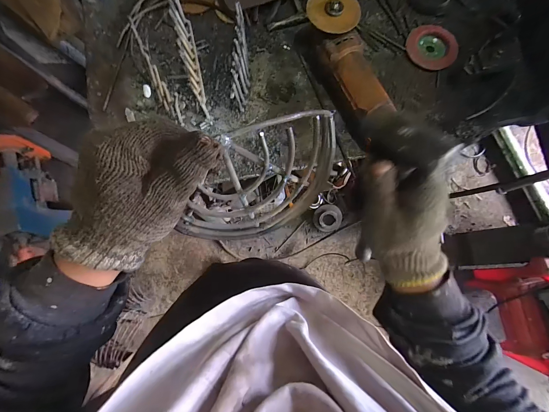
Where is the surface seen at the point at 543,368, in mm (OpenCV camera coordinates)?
(1040, 630, 1036)

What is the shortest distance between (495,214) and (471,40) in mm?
1139

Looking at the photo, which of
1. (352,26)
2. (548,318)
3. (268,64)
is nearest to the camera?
(352,26)

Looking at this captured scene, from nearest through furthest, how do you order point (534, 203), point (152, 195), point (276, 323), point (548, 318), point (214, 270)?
point (152, 195) < point (276, 323) < point (214, 270) < point (548, 318) < point (534, 203)

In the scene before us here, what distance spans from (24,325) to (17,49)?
1.38 metres

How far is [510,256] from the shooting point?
1151 mm

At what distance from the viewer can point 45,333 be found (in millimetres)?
192

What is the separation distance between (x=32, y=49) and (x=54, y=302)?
4.641ft

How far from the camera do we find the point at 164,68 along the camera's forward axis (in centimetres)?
48.8

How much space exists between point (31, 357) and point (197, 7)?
58.5 centimetres

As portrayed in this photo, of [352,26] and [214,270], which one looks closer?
[214,270]

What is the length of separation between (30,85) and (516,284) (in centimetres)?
215.4

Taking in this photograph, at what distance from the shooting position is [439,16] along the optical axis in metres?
0.51

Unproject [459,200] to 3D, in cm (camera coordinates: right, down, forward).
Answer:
(92.8, -2.7, 134.4)

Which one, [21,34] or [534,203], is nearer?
[21,34]

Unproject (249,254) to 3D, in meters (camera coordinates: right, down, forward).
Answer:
(-0.123, 0.234, 1.305)

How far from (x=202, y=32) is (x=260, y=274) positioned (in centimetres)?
46.0

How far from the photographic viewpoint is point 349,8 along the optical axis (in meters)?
0.42

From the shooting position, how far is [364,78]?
41.8 cm

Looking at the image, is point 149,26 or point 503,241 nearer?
point 149,26

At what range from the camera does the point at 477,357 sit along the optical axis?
0.838 feet

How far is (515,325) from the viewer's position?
3.565ft

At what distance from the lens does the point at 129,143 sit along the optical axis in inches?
7.03
